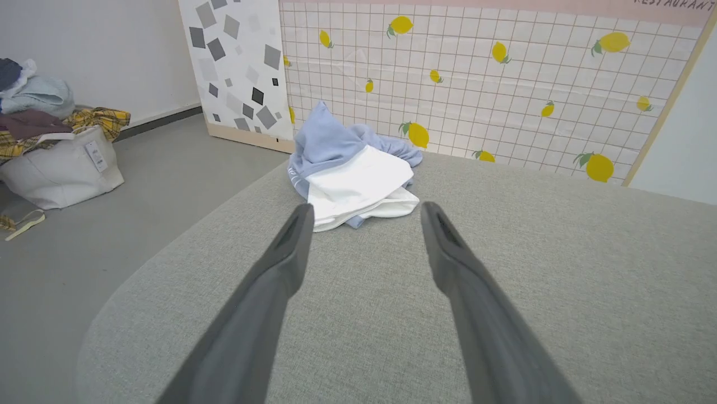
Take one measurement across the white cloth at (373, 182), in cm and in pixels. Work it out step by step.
Actual size ≈ 13.1 cm
Edges: (308, 195), (412, 175)
Size in the image = √((412 - 308)² + (195 - 175)²) = 106 px
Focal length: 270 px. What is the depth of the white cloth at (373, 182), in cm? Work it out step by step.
Distance = focal length · actual size / size in the image = 270 · 13.1 / 106 = 33.4 cm
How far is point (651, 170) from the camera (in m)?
0.937
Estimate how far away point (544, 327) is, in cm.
22.0
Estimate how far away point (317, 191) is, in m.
0.328
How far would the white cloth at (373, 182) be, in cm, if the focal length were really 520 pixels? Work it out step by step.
Distance = focal length · actual size / size in the image = 520 · 13.1 / 106 = 64.3 cm
